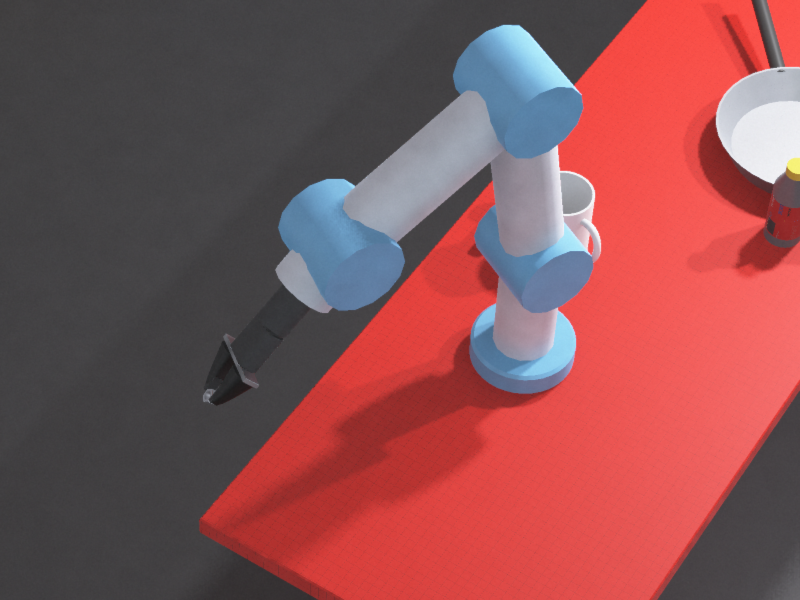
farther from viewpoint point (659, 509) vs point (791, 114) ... point (791, 114)
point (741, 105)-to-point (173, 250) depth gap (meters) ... 0.75
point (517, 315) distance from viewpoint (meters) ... 2.84
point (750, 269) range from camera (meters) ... 3.07
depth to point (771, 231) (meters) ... 3.08
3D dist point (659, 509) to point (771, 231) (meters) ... 0.48
